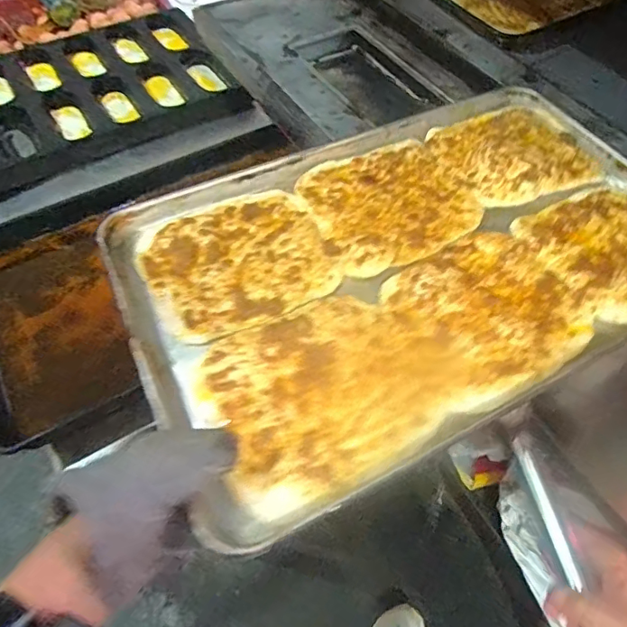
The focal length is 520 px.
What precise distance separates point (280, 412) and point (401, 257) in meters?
0.22

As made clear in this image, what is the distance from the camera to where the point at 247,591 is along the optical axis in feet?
4.02

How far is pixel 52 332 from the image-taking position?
2.730ft

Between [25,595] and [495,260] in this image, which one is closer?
[25,595]

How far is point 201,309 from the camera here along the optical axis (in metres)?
0.54

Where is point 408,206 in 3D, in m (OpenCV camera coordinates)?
(0.114, -0.128, 0.612)

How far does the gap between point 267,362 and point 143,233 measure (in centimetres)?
22.6

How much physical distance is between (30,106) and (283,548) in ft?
3.59

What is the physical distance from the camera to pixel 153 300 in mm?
555

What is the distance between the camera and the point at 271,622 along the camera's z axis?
1.21 m

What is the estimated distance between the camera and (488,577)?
1142mm

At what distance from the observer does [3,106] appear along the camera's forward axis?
113.9cm

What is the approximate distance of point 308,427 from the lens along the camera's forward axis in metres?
0.46

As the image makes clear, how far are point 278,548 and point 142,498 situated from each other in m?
0.95

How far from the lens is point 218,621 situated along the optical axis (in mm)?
1210

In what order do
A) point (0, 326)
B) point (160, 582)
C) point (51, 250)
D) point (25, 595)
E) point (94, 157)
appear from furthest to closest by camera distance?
point (160, 582)
point (94, 157)
point (51, 250)
point (0, 326)
point (25, 595)

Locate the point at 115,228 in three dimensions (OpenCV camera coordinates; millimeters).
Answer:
(-211, -93, 605)

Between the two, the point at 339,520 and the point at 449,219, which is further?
the point at 339,520

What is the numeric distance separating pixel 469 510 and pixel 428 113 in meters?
0.90

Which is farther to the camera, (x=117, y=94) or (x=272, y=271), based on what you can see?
(x=117, y=94)

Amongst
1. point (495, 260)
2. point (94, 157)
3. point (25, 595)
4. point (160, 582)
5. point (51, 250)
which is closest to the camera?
point (25, 595)

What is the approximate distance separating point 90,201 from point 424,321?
693mm

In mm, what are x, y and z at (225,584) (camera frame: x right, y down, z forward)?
(-191, 605, 1223)
